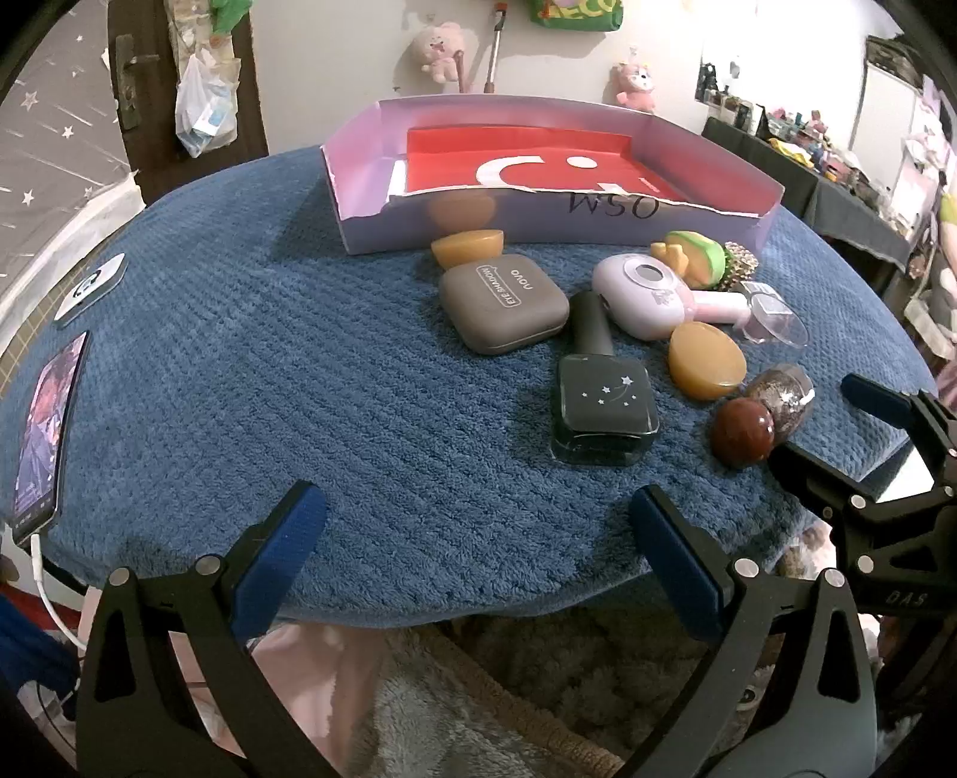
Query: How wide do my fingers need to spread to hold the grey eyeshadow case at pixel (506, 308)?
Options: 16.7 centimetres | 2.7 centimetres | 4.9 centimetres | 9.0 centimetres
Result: 4.9 centimetres
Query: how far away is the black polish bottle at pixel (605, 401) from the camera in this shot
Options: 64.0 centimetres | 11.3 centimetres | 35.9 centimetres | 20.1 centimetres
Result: 11.3 centimetres
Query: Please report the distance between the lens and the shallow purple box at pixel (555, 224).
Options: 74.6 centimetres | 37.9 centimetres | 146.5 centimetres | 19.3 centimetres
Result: 19.3 centimetres
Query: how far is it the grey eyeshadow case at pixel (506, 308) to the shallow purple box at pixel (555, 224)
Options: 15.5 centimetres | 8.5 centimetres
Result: 8.5 centimetres
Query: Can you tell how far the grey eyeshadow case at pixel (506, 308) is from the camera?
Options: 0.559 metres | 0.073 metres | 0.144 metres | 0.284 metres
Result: 0.144 metres
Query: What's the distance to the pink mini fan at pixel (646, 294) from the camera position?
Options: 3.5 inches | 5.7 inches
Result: 5.7 inches
